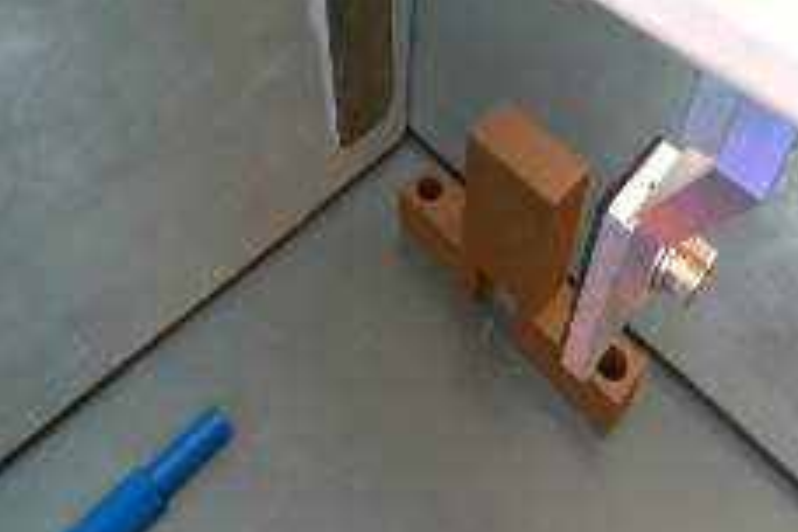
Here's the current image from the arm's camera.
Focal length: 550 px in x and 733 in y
width (the brown block near (526, 190)): 63 mm
camera range to the brown block near (526, 190): 280 mm
